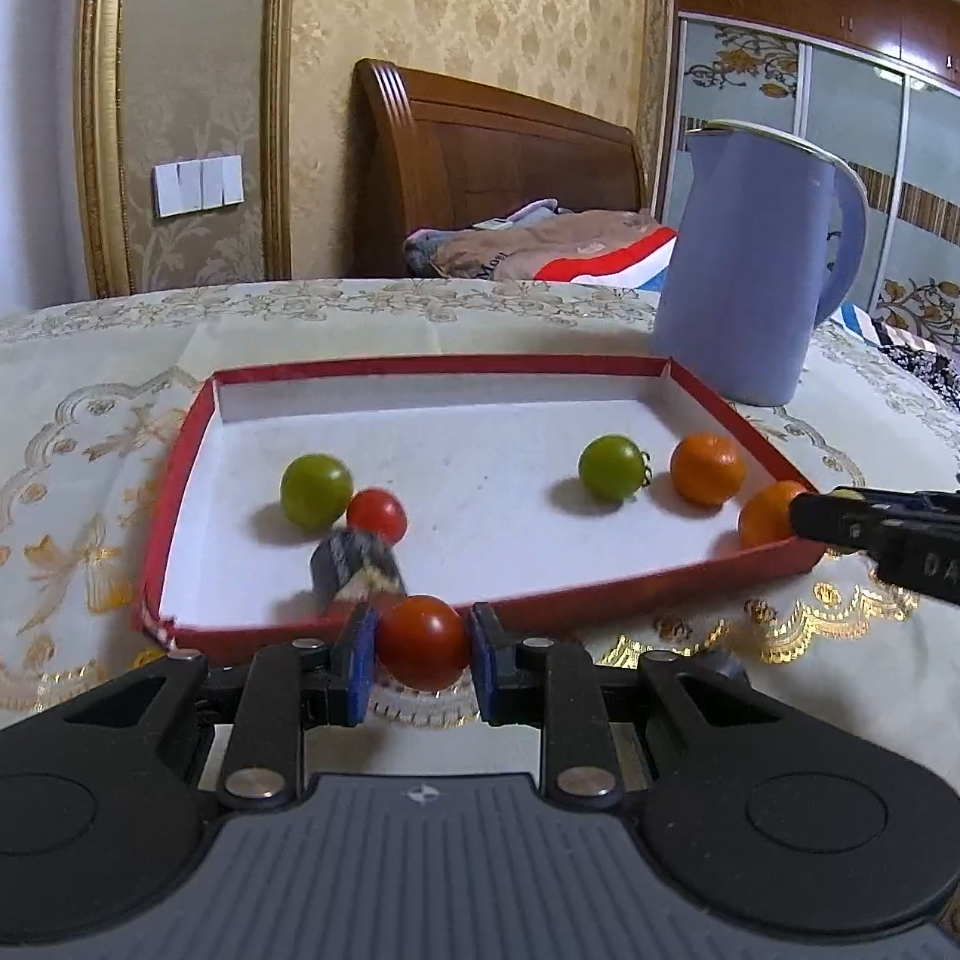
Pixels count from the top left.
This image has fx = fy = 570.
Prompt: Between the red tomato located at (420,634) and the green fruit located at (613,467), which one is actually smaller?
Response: red tomato

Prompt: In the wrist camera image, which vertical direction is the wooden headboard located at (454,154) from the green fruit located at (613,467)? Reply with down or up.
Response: up

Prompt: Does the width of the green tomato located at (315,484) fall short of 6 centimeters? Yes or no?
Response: Yes

